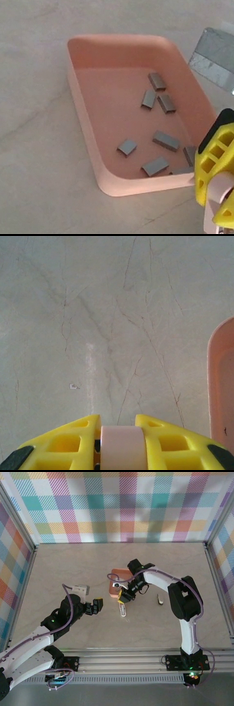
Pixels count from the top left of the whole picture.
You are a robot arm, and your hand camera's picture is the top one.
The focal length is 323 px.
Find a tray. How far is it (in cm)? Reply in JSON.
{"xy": [83, 107], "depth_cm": 29.8}
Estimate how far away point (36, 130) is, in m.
0.315
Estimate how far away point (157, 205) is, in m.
0.294
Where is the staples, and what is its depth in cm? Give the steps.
Location: (165, 141)
Endpoints: (153, 134), (178, 147)
Size in pixels = sqrt((178 - 153)**2 + (147 - 134)**2) = 28 px
Actual size ~ 2.8 cm
Distance from the camera = focal length * actual size / size in pixels = 323 * 2.8 / 28 = 32.3 cm
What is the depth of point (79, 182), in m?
0.292
